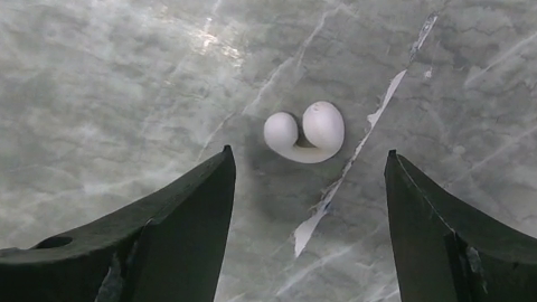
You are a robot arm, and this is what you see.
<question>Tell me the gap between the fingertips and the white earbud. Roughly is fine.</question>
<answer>15 millimeters</answer>
